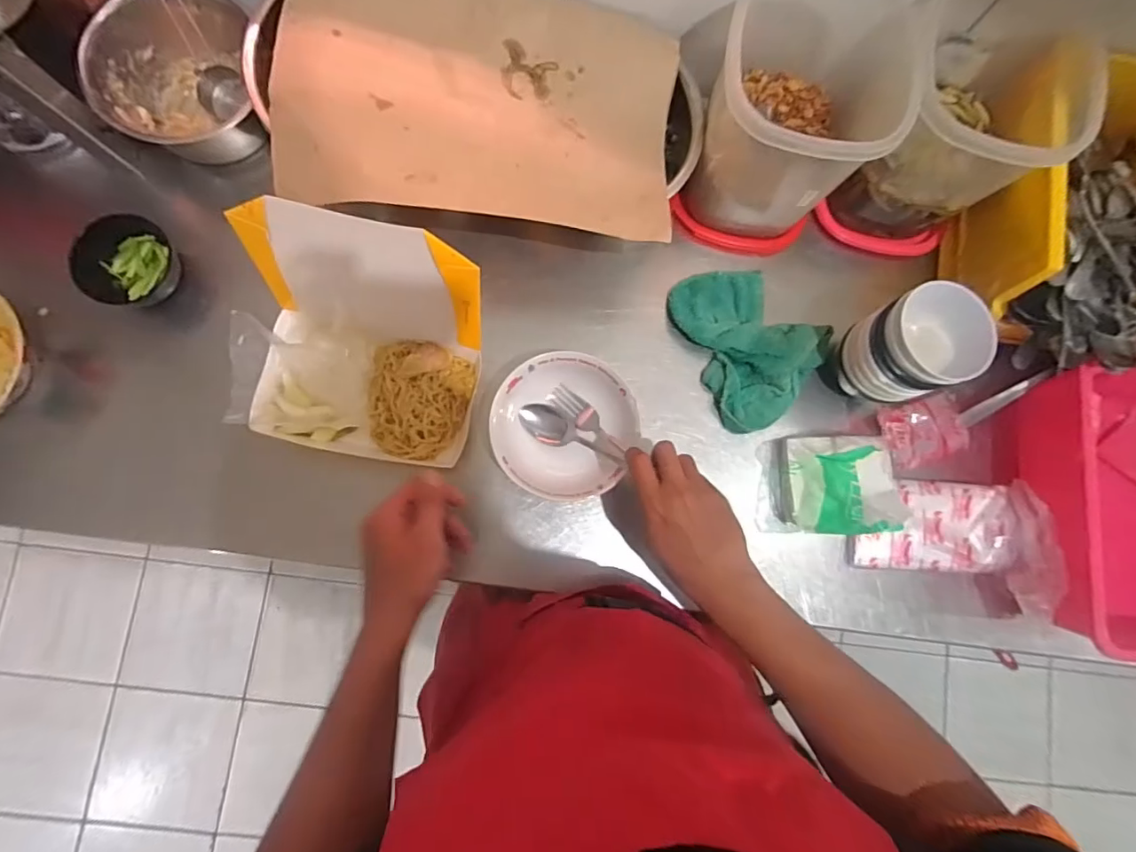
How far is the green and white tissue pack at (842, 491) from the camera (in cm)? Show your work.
Endpoints: (758, 513), (908, 513)
Actual span ≈ 15.4 cm
Apparent span = 908 - 758 = 150 px
Focal length ≈ 530 px
Depth = focal length * actual span / apparent span = 530 * 15.4 / 150 = 54.4 cm
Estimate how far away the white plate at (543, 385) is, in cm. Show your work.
Endpoints: (488, 425), (640, 425)
Actual span ≈ 15.7 cm
Apparent span = 640 - 488 = 152 px
Depth = focal length * actual span / apparent span = 530 * 15.7 / 152 = 54.7 cm
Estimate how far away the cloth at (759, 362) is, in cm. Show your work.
Endpoints: (693, 275), (770, 426)
Actual span ≈ 18.5 cm
Apparent span = sqrt((770 - 693)^2 + (426 - 275)^2) = 169 px
Depth = focal length * actual span / apparent span = 530 * 18.5 / 169 = 58.0 cm
